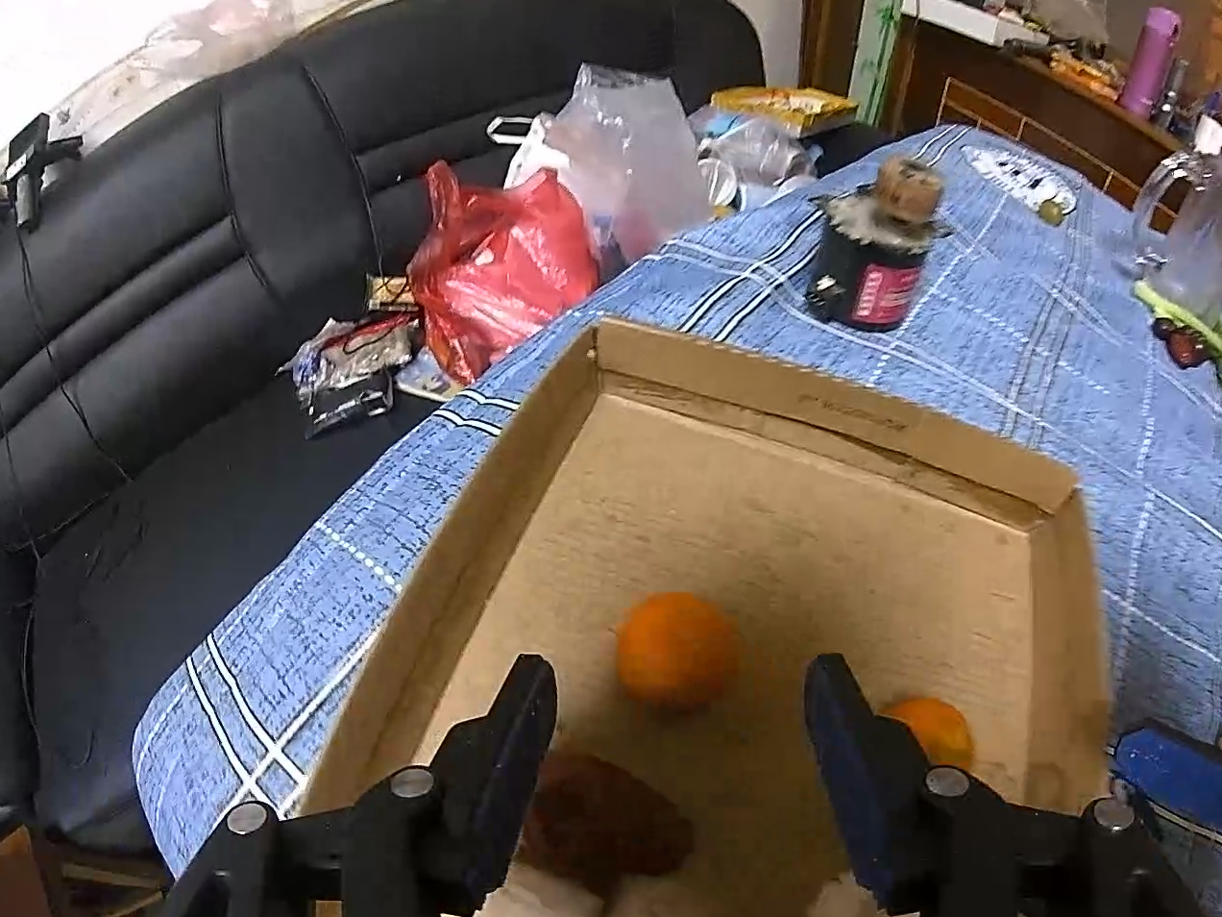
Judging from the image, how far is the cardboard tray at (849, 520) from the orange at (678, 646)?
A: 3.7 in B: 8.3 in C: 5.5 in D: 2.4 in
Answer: A
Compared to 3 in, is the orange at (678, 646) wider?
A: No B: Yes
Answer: A
